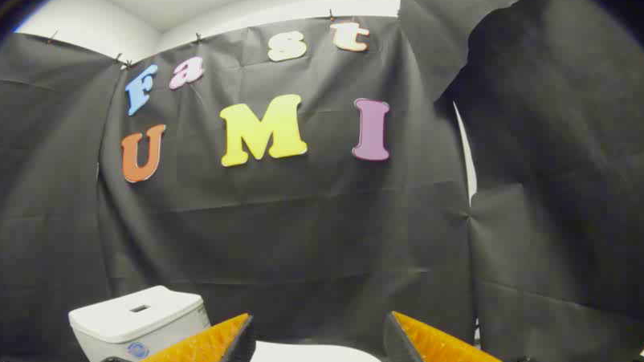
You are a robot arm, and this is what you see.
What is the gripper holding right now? Nothing, its jaws are open.
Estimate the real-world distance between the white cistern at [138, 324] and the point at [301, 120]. ~104.6 cm
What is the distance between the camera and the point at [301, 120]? Around 112.9 cm.
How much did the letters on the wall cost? I can't tell what the letters cost from a photo.
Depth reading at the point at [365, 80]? It's roughly 112.1 cm from the lens.
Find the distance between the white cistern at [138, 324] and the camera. Somewhere near 34.6 cm.
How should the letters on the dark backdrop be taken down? Peel each letter off gently by its edges so the thin backdrop doesn't tear.
